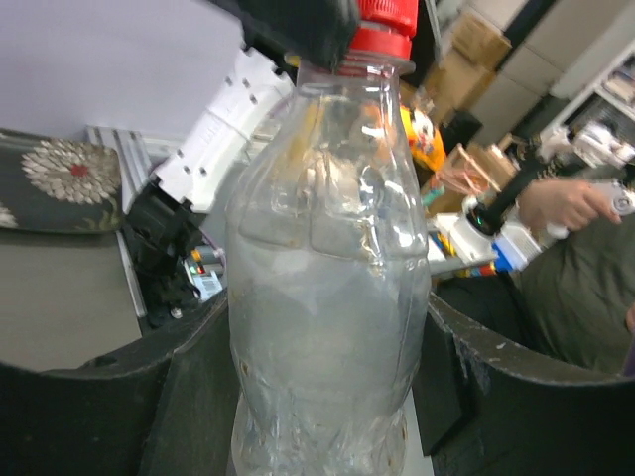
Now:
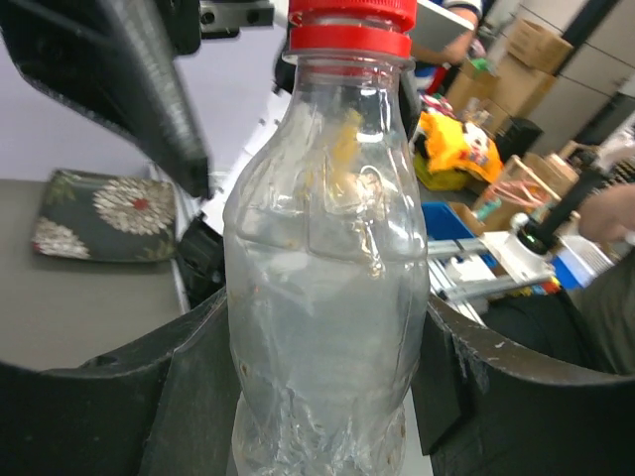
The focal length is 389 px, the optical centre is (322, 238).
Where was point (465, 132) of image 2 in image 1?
[413, 120]
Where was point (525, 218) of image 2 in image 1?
[474, 202]
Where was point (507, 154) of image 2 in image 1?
[451, 144]
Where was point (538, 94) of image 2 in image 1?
[479, 89]
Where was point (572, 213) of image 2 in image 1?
[515, 199]
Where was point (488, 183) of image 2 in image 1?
[432, 172]
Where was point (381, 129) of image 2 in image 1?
moved
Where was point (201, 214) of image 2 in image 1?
[157, 179]
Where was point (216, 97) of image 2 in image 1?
[168, 57]
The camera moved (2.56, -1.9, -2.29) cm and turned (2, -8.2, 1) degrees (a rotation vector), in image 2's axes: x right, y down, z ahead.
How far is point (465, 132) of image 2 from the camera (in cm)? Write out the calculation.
Match in image 1: (413, 120)
Lens distortion: small
Corrected for the turn = (413, 120) rotated by (-2, 8.2, -1) degrees = (471, 128)
Shift in x = 471 - 465 = 6 px, too small to triangulate
Depth ≈ 279.9 cm
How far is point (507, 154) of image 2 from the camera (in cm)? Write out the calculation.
Match in image 1: (451, 144)
Lens distortion: small
Corrected for the turn = (451, 144) rotated by (-2, 8.2, -1) degrees = (513, 150)
Shift in x = 513 - 507 = 6 px, too small to triangulate
Depth ≈ 362.3 cm
